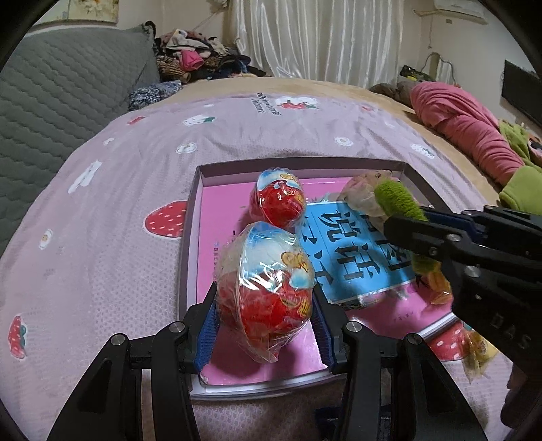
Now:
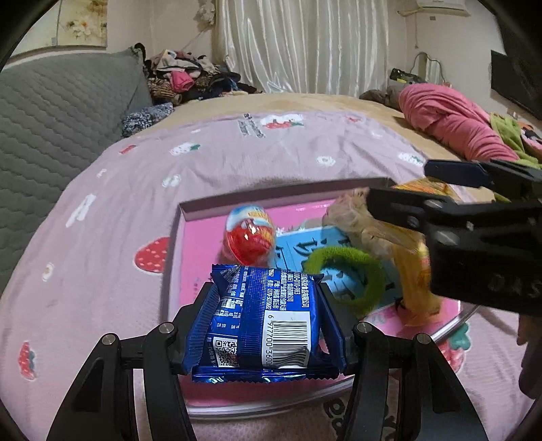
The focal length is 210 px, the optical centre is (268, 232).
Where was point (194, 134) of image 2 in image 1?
[208, 108]
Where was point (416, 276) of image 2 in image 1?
hidden
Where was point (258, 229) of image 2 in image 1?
[291, 191]
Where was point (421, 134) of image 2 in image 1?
[431, 130]
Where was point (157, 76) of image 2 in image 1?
[166, 54]
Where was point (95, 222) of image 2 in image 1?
[100, 187]
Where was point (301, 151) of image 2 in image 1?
[319, 131]
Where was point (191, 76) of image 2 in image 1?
[201, 56]
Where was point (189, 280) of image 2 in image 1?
[208, 244]
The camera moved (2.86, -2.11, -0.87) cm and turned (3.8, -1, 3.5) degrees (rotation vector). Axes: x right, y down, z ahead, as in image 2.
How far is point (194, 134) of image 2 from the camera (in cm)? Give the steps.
In image 1: (208, 108)
Lens distortion: too large to triangulate
Estimated depth ≈ 50.5 cm
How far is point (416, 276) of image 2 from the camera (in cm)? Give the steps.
In image 1: hidden, so can't triangulate
Estimated depth ≈ 14.5 cm
